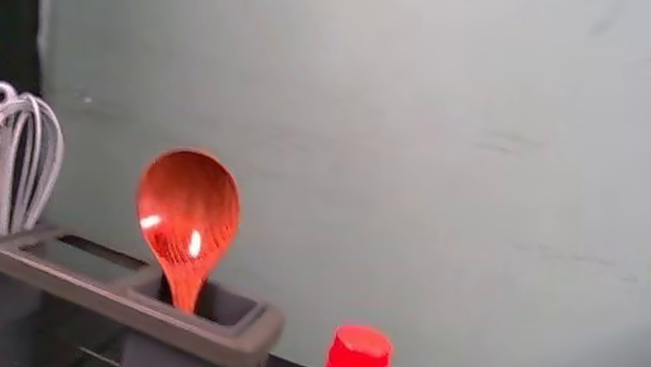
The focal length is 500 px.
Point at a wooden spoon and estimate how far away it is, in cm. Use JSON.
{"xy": [188, 205], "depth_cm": 29.2}
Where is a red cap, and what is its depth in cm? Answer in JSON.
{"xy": [359, 353], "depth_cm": 23.2}
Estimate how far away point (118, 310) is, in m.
0.248
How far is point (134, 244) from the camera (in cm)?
91.7
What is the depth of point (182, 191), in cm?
29.1
